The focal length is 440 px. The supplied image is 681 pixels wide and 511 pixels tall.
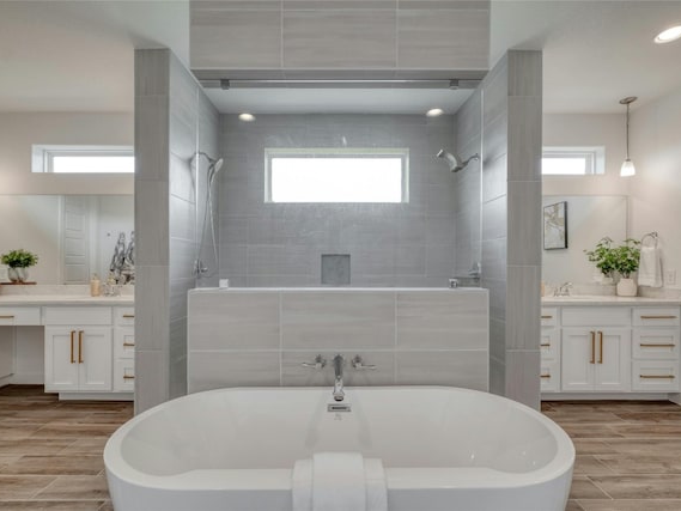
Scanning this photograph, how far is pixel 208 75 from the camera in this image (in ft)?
7.27

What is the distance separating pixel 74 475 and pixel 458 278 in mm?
2235

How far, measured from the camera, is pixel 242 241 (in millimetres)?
2366

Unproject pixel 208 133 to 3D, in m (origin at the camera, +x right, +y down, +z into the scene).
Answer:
(-0.73, -0.68, 2.46)

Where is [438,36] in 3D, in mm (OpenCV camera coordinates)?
(481, -1070, 2120)

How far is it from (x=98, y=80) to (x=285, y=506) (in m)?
3.23

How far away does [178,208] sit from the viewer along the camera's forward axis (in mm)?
2593

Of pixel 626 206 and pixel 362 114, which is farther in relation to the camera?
pixel 626 206

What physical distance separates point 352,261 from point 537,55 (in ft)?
5.51

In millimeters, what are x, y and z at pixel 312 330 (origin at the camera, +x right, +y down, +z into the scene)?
(-132, 366, 2122)

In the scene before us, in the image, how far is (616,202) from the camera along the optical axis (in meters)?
3.84

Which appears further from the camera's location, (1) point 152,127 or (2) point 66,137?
(2) point 66,137

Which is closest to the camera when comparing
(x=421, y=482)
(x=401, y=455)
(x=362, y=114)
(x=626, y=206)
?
(x=421, y=482)

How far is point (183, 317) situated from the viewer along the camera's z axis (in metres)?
2.73

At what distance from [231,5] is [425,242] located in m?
1.52

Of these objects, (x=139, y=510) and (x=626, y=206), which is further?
(x=626, y=206)

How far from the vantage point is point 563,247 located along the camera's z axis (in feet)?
12.3

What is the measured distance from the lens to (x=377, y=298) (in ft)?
7.01

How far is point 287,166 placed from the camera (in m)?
2.35

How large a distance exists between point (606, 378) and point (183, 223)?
129 inches

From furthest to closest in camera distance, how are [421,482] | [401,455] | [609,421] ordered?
[609,421] > [401,455] > [421,482]

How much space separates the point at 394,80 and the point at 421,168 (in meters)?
0.47

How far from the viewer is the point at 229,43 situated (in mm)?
2140
